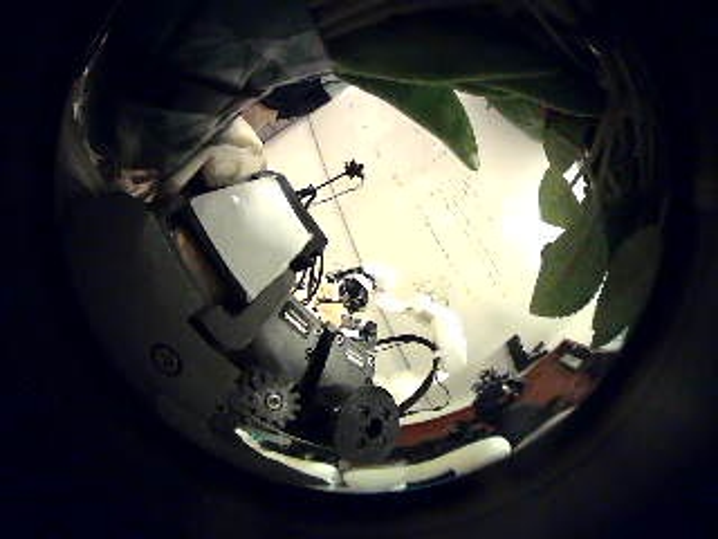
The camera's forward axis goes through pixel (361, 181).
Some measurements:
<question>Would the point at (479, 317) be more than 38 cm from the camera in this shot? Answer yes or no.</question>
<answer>Yes</answer>
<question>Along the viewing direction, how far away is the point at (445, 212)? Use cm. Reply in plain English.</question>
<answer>That's 106.3 cm.</answer>
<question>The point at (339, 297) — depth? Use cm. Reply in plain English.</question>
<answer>Somewhere near 36.8 cm.</answer>
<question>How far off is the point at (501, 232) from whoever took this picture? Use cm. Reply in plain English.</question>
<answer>Looks like 86.3 cm.</answer>
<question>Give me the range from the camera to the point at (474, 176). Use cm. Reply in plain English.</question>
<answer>Depth: 107.0 cm.</answer>
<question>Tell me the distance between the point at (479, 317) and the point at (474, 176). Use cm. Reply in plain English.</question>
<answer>94.4 cm</answer>
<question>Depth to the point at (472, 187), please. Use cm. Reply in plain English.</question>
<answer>I'd estimate 105.0 cm.</answer>
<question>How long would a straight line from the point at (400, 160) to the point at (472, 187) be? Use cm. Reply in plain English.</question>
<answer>roughly 58.0 cm</answer>
